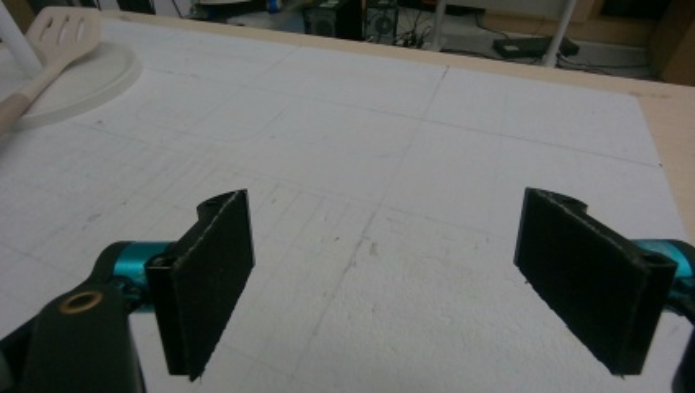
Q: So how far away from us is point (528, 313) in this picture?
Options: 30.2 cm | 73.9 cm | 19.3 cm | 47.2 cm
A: 19.3 cm
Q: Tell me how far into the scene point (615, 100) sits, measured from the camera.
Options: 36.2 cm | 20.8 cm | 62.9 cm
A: 36.2 cm
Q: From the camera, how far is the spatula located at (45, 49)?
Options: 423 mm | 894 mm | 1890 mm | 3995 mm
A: 423 mm
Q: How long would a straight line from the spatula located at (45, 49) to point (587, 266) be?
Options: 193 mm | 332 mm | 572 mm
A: 572 mm
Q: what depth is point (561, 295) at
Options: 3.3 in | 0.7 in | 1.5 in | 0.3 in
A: 3.3 in
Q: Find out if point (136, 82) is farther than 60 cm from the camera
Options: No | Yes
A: No
